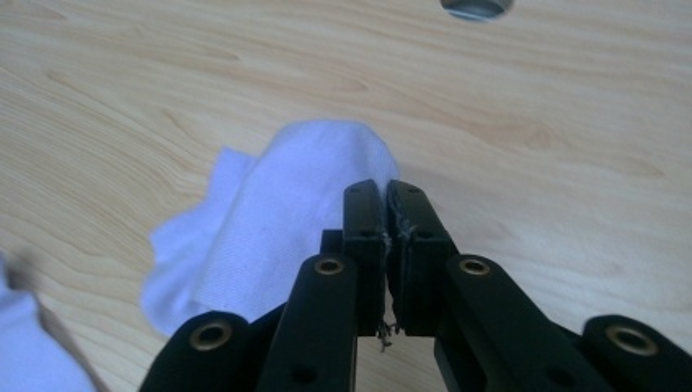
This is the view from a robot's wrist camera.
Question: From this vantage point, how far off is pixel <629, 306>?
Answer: 15.3 cm

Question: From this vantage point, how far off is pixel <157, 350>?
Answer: 16.9 cm

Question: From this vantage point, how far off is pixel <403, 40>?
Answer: 23.9 cm

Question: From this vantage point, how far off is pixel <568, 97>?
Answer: 20.3 cm

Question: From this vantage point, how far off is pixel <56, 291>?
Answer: 18.9 cm

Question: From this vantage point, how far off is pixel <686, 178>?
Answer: 17.3 cm

